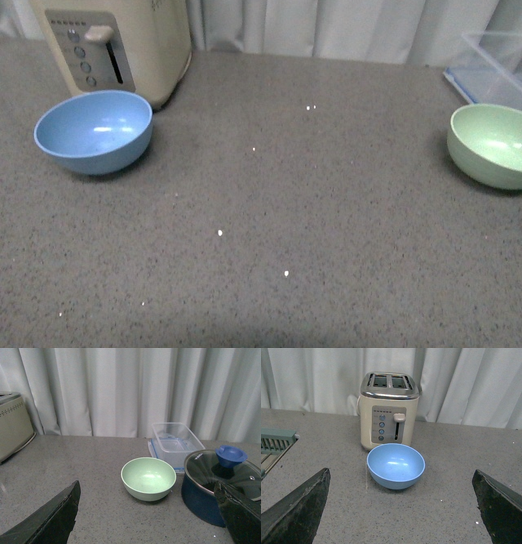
The straight-line distance between the gripper tips and the blue bowl located at <395, 466> is 362 mm.
